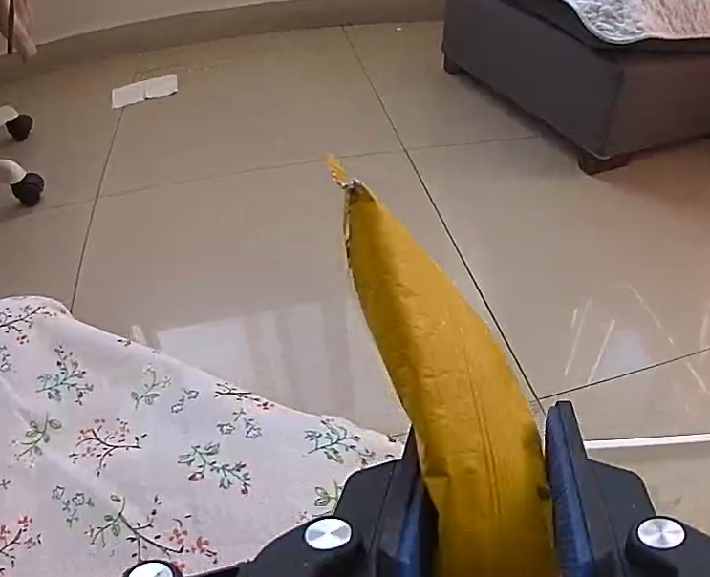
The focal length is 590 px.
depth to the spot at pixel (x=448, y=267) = 829 mm
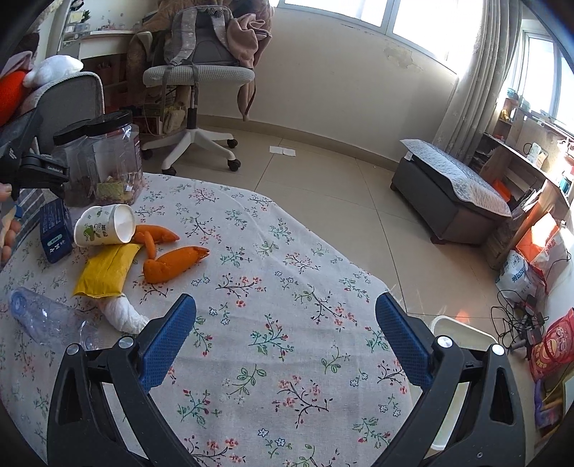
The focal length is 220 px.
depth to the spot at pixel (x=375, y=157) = 1557 mm
